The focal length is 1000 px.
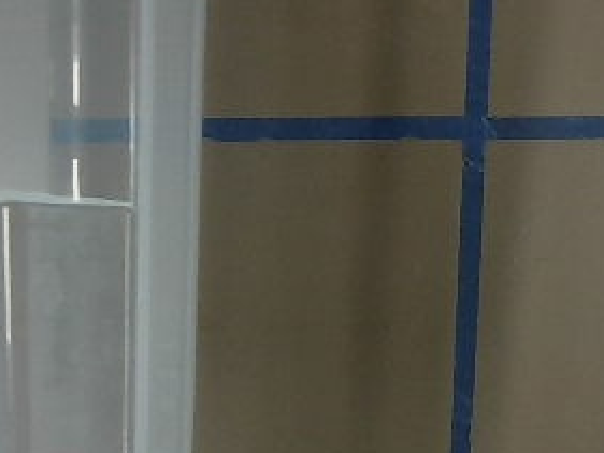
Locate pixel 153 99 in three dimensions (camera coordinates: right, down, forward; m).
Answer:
(-0.034, -0.029, 0.231)

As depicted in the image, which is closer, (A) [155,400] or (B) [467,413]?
(A) [155,400]

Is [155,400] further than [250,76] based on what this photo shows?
No

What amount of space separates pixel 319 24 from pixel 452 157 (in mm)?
82

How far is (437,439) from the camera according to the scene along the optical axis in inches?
18.69

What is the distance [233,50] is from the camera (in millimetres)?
419

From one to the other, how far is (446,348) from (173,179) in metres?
0.253

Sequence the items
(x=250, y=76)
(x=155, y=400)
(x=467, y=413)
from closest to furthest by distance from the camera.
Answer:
1. (x=155, y=400)
2. (x=250, y=76)
3. (x=467, y=413)

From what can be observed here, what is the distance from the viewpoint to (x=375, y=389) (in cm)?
46.6

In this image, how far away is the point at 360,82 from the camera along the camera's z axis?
16.68 inches

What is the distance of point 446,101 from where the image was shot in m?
0.426

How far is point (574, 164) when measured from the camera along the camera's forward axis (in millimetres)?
436

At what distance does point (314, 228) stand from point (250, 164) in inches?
1.59

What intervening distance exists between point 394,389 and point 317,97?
0.143 metres

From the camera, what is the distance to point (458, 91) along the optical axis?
425 millimetres

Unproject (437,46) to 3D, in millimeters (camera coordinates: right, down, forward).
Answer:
(57, -76, 420)

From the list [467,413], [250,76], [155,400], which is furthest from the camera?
[467,413]

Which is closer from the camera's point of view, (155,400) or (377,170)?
(155,400)

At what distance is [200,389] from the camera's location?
1.525 ft

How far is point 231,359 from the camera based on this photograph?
460mm

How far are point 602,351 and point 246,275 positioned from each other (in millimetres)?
171

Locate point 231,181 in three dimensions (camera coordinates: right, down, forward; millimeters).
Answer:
(-31, -20, 436)

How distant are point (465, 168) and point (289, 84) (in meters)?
0.085
